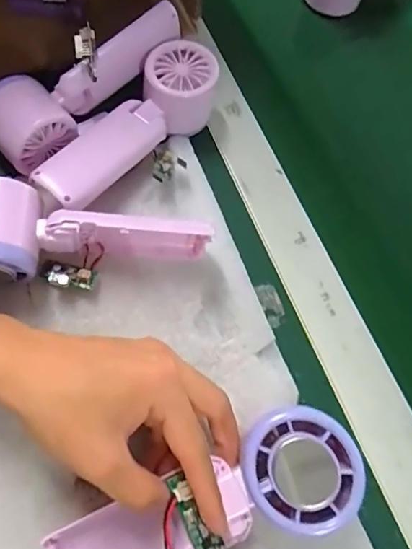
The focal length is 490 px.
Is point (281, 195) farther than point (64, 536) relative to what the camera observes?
Yes

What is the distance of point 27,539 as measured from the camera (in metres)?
0.277

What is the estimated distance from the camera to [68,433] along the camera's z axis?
0.234 metres

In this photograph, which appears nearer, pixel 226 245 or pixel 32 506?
pixel 32 506

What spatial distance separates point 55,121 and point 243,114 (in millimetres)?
162

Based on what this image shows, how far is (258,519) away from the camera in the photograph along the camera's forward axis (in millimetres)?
294

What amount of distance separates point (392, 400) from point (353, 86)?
340 mm

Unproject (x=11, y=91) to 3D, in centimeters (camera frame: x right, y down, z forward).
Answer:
(-13.7, -13.0, 31.3)

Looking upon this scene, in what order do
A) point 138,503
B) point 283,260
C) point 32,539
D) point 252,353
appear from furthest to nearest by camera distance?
point 283,260 > point 252,353 > point 32,539 > point 138,503

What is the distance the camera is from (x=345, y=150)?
0.564 m

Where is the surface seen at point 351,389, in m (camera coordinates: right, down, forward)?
(0.089, 0.070, 0.340)

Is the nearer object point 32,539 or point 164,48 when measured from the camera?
point 32,539

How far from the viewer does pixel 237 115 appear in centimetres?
39.8

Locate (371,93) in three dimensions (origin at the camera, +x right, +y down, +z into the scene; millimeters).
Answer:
(173, -197, 533)

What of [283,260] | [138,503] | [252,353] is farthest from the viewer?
[283,260]

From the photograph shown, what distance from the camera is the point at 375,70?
1.705 ft

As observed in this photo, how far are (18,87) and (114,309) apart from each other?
17.0 cm

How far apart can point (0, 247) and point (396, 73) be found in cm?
44.9

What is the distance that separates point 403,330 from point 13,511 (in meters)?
0.486

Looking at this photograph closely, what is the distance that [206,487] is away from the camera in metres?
0.255

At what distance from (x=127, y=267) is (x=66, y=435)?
0.126 meters

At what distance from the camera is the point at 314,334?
1.151 feet

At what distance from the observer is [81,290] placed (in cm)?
31.9
